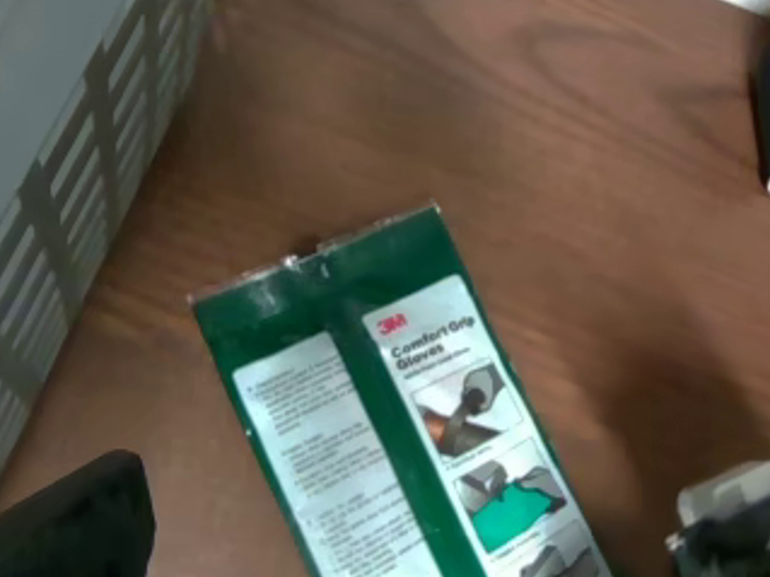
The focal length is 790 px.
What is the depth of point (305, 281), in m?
0.420
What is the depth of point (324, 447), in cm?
39.2
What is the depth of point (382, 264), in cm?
43.5
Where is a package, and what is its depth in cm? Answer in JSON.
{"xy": [375, 389], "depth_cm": 41.0}
